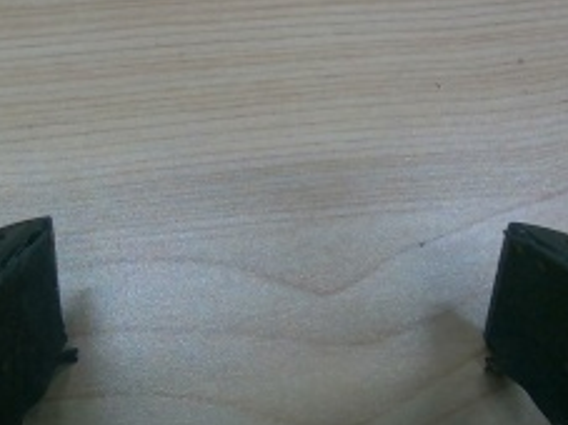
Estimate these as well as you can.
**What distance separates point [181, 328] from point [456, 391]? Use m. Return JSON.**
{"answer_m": 0.052}

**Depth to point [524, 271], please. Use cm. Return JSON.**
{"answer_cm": 8.5}

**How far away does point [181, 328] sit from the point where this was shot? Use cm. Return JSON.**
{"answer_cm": 10.3}

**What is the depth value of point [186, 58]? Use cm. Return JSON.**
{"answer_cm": 13.5}

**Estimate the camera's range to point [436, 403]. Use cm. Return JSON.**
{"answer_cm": 10.0}

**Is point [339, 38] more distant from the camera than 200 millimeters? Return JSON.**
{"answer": false}

